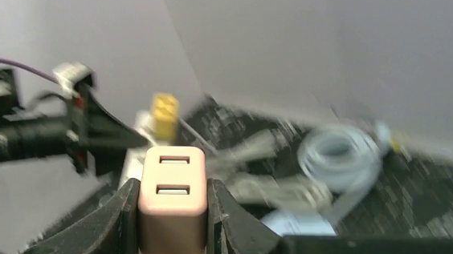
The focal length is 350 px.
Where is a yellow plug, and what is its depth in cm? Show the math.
Position in the image: (165, 103)
Edge pixels: (151, 117), (177, 118)
Size in pixels = √((177 - 151)² + (118 - 117)²) = 26 px
True size ≈ 3.1 cm
Depth = focal length × true size / size in pixels = 350 × 3.1 / 26 = 41.7 cm
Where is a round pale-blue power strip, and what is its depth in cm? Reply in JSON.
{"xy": [288, 223], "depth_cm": 46.3}
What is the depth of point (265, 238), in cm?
8.4
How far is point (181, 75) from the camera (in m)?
0.866
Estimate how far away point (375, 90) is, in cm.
53.9
